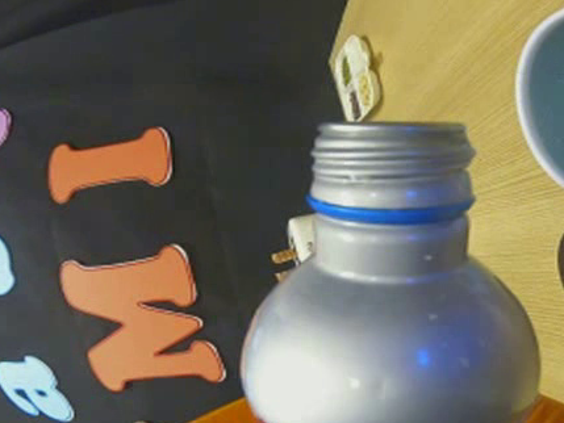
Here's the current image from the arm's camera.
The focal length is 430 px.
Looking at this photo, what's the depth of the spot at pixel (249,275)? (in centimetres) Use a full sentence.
The spot at pixel (249,275) lies at roughly 69.2 cm from the camera.

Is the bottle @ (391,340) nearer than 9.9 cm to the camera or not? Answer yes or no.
yes

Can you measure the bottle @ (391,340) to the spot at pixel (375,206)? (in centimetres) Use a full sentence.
The spot at pixel (375,206) lies at a distance from the bottle @ (391,340) of about 2.8 cm.

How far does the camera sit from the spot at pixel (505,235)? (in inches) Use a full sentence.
In this image, the depth of the spot at pixel (505,235) is roughly 9.9 in.

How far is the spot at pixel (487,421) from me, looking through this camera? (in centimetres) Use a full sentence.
The distance between the lens and the spot at pixel (487,421) is 6.8 cm.

